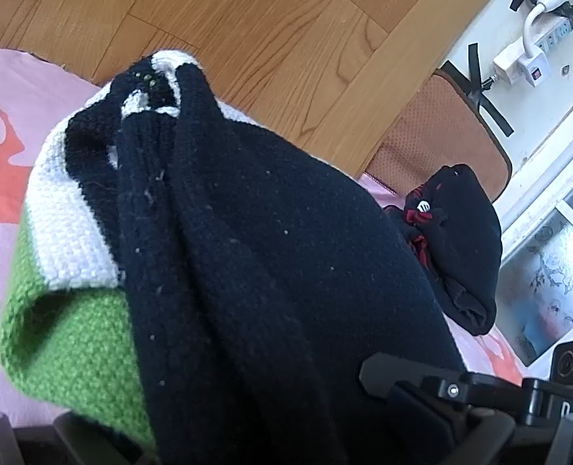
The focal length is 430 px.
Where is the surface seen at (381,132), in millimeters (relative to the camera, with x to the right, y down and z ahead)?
(130, -140, 584)

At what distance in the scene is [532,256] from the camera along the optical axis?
756 mm

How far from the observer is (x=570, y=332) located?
0.654m

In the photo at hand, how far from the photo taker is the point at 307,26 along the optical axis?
0.454m

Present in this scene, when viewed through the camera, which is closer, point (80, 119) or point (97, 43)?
point (80, 119)

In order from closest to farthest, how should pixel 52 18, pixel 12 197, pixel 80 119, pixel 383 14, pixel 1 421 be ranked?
1. pixel 1 421
2. pixel 80 119
3. pixel 12 197
4. pixel 52 18
5. pixel 383 14

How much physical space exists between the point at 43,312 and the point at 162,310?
0.032 metres

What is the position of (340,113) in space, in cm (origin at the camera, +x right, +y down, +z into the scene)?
(6.9, -15.4, 54.3)

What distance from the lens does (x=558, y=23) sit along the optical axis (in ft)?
1.614

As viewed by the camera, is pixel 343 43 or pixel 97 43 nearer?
pixel 97 43

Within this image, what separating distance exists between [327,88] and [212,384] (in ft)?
1.587

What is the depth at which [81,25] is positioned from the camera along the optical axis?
1.180ft

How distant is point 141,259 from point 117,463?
43 mm

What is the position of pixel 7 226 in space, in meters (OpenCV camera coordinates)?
(-0.121, -0.006, 0.162)

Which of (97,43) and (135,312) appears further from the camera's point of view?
(97,43)

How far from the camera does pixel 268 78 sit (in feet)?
1.570

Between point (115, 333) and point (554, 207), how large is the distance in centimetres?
86.9

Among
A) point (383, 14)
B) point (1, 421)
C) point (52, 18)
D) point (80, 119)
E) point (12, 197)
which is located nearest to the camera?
point (1, 421)

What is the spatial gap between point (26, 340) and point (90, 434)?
1.14 inches

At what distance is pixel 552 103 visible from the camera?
0.674 metres

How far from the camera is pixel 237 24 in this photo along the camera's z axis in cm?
42.4

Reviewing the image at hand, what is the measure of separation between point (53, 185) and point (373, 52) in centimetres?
48.3

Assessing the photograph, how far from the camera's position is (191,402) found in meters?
0.080
